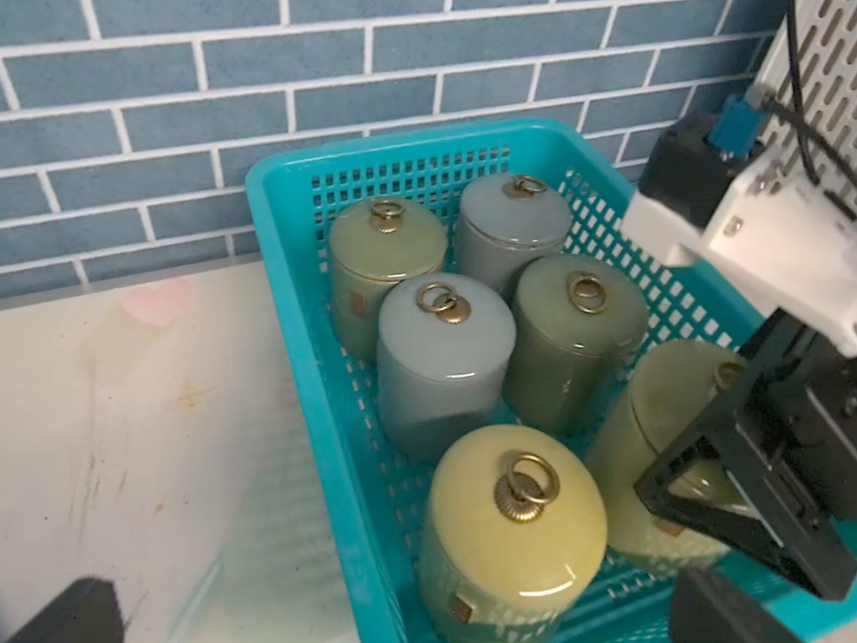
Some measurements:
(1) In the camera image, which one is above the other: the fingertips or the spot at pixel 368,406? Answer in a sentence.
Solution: The spot at pixel 368,406 appears above the fingertips in the camera image.
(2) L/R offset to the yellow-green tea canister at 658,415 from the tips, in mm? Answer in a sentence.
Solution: Laterally, the yellow-green tea canister at 658,415 lies away from the gripper tips by 118 mm to the right.
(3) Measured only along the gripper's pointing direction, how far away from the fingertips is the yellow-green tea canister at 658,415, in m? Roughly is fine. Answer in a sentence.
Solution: The approach-axis offset between the TCP and the yellow-green tea canister at 658,415 is 0.14 m.
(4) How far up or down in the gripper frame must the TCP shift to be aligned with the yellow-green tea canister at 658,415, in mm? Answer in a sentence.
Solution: In the tool frame, the vertical correction needed to align with the yellow-green tea canister at 658,415 is 91 mm down.
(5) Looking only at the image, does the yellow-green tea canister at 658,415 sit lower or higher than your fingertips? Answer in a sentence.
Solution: In the image, the yellow-green tea canister at 658,415 appears higher than the fingertips.
